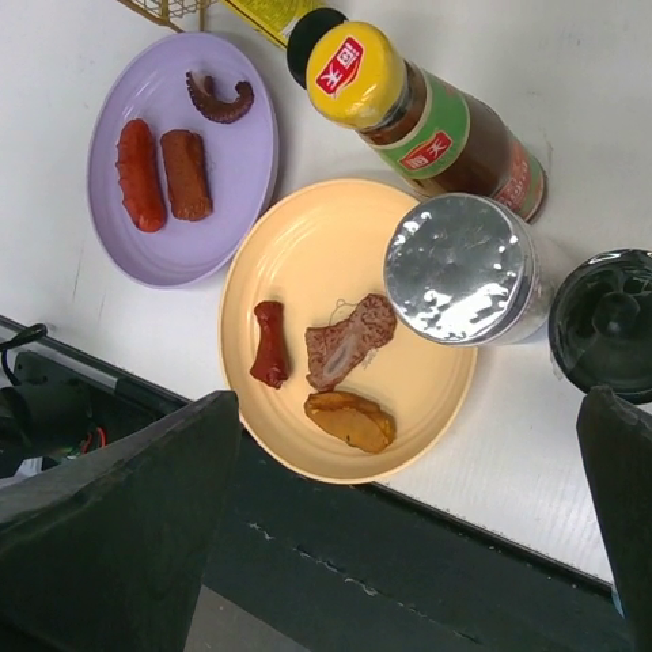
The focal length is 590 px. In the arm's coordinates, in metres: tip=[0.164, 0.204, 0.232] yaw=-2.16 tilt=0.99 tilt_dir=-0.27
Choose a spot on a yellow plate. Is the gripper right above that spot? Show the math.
Yellow plate: at (310, 254)
Spot straight below the gripper: (575, 373)
Error right in the image ≈ -0.183 m
Error up in the image ≈ 0.083 m
Image right, in the arm's axes = (cos(yaw), sin(yaw)) = (cos(-2.16), sin(-2.16)) = (-0.556, -0.831)
Image up, in the arm's axes = (-sin(yaw), cos(yaw)) = (0.831, -0.556)
Move = error right × image right + error up × image up = -0.183 × (-0.556, -0.831) + 0.083 × (0.831, -0.556) = (0.171, 0.106) m
Goal = tip + move = (0.164, 0.204) + (0.171, 0.106) = (0.335, 0.310) m
Length of the move = √(0.171² + 0.106²) = 0.201 m
Lined up (within 0.02 m)? 0.201 ≥ 0.02, so no
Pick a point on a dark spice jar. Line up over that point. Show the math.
Dark spice jar: at (435, 132)
Spot straight below the gripper: (575, 373)
Error right in the image ≈ -0.023 m
Error up in the image ≈ 0.097 m
Image right, in the arm's axes = (cos(yaw), sin(yaw)) = (cos(-2.16), sin(-2.16)) = (-0.556, -0.831)
Image up, in the arm's axes = (-sin(yaw), cos(yaw)) = (0.831, -0.556)
Move = error right × image right + error up × image up = -0.023 × (-0.556, -0.831) + 0.097 × (0.831, -0.556) = (0.093, -0.035) m
Goal = tip + move = (0.164, 0.204) + (0.093, -0.035) = (0.257, 0.169) m
Length of the move = √(0.093² + (-0.035)²) = 0.099 m
Lined up already (within 0.02 m)? 0.099 ≥ 0.02, so no
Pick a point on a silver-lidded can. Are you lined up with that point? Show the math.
Silver-lidded can: at (474, 272)
Spot straight below the gripper: (575, 373)
Error right in the image ≈ -0.006 m
Error up in the image ≈ 0.042 m
Image right, in the arm's axes = (cos(yaw), sin(yaw)) = (cos(-2.16), sin(-2.16)) = (-0.556, -0.831)
Image up, in the arm's axes = (-sin(yaw), cos(yaw)) = (0.831, -0.556)
Move = error right × image right + error up × image up = -0.006 × (-0.556, -0.831) + 0.042 × (0.831, -0.556) = (0.038, -0.018) m
Goal = tip + move = (0.164, 0.204) + (0.038, -0.018) = (0.202, 0.186) m
Length of the move = √(0.038² + (-0.018)²) = 0.042 m
Lined up (within 0.02 m)? 0.042 ≥ 0.02, so no
